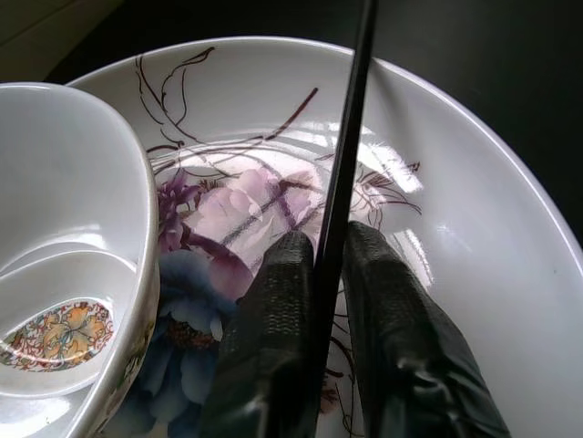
- Which is more close to camera, point 352,236 or the flowered plate seen at 436,164? Answer in a sentence.
- It looks like point 352,236 is nearer.
- Work out how far the thin black chopstick seen at 350,137 is from the flowered plate seen at 436,164. Give it in centimeters. Tell me briefly.
- approx 3.4 centimeters
- Would point 492,296 be farther from the viewpoint than point 176,181? Return a boolean.
- False
- Determine whether the thin black chopstick seen at 350,137 is positioned at a distance of less than 5 centimeters from the camera. Return a boolean.
- False
